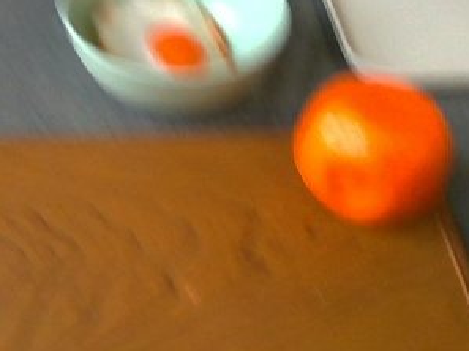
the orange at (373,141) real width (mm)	73
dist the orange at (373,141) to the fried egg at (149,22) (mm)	168
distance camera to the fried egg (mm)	386
